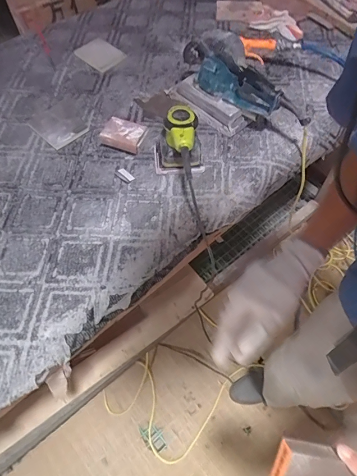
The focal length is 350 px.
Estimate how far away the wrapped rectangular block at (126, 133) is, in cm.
85.8
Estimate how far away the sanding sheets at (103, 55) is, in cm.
104.0
